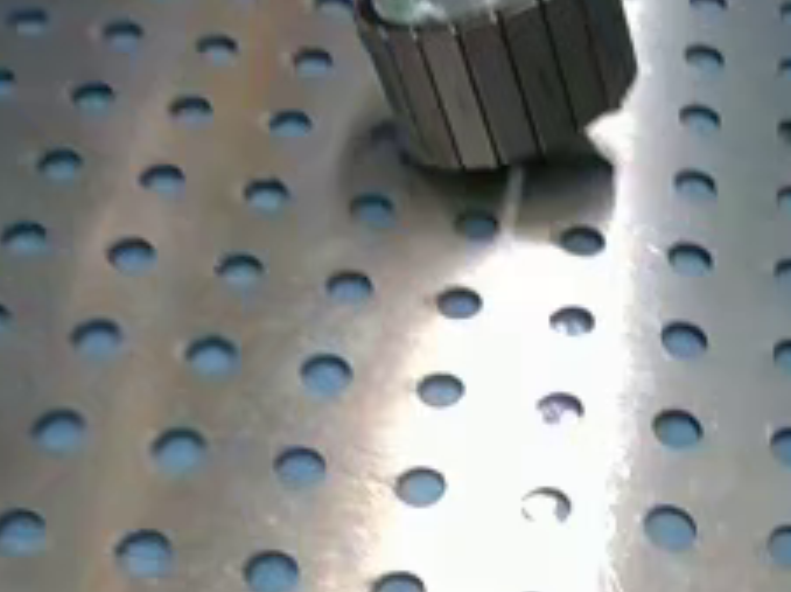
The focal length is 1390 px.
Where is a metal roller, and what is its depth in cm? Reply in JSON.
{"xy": [491, 26], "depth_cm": 20.2}
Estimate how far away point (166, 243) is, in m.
0.210
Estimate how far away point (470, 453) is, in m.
0.187
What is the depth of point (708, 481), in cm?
18.8
